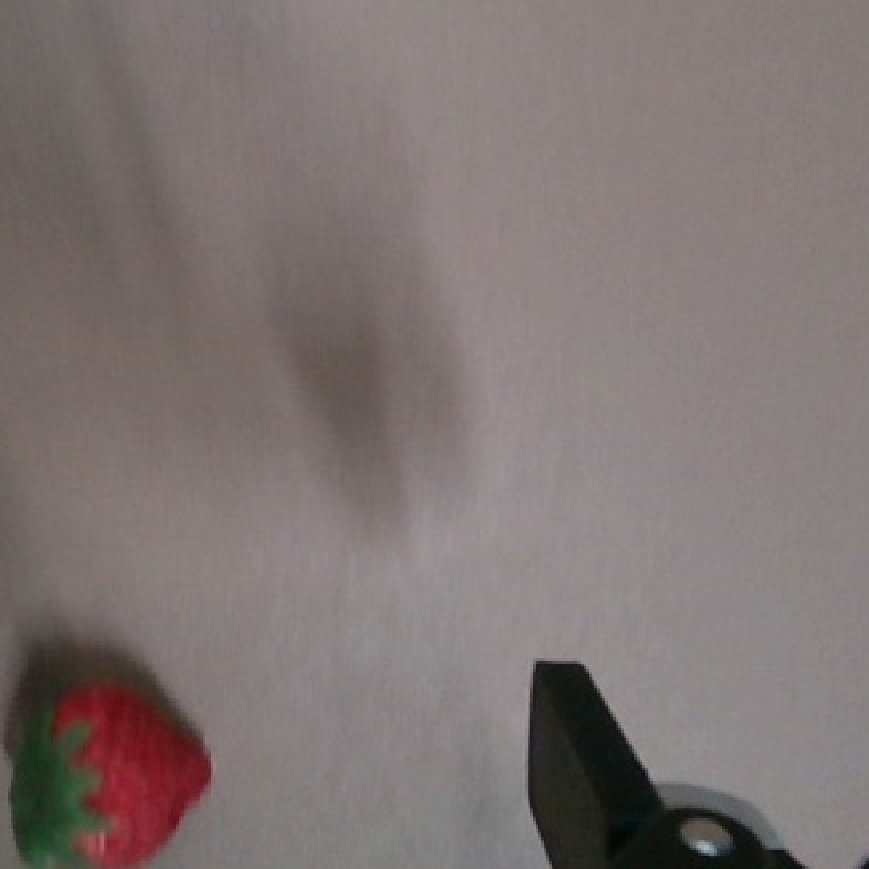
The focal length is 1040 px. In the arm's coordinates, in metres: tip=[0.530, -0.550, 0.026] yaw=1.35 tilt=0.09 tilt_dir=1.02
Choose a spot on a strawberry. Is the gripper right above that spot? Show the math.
Strawberry: at (110, 777)
Spot straight below the gripper: (224, 634)
Offset right in the image: about -0.021 m
Offset up in the image: about -0.016 m
Image right, in the arm's axes = (cos(yaw), sin(yaw)) = (cos(1.35), sin(1.35)) = (0.219, 0.976)
Image up, in the arm's axes = (-sin(yaw), cos(yaw)) = (-0.976, 0.219)
Move = offset right * image right + offset up * image up = -0.021 * (0.219, 0.976) + (-0.016) * (-0.976, 0.219) = (0.011, -0.024) m
New position = tip + move = (0.530, -0.550) + (0.011, -0.024) = (0.541, -0.574) m
Distance to move = sqrt(0.011^2 + (-0.024)^2) = 0.026 m
Lined up (within 0.02 m)? 0.026 >= 0.02, so no
